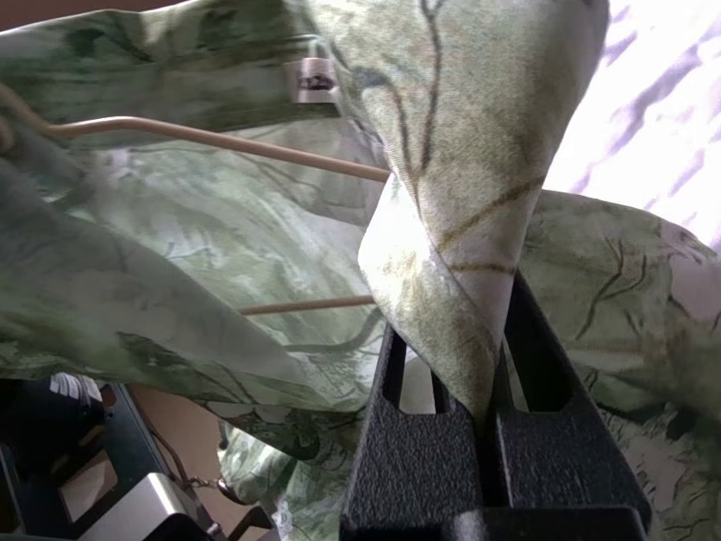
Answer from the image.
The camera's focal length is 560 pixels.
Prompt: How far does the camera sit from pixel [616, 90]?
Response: About 45 centimetres from the camera.

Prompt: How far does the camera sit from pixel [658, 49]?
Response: About 44 centimetres from the camera.

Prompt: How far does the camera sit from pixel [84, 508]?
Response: About 61 centimetres from the camera.

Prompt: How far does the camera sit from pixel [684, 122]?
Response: About 41 centimetres from the camera.

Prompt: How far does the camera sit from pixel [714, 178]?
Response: About 38 centimetres from the camera.

